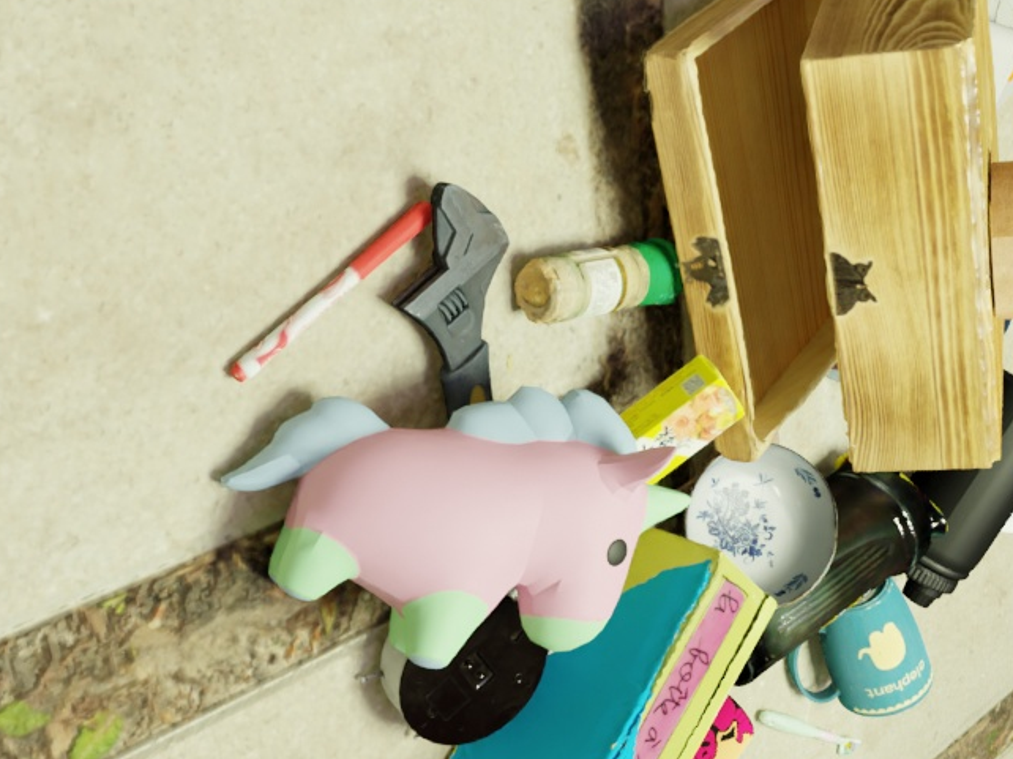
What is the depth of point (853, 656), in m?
1.125
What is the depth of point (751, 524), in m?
0.978
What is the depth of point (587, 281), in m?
0.849
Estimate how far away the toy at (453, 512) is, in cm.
76.4
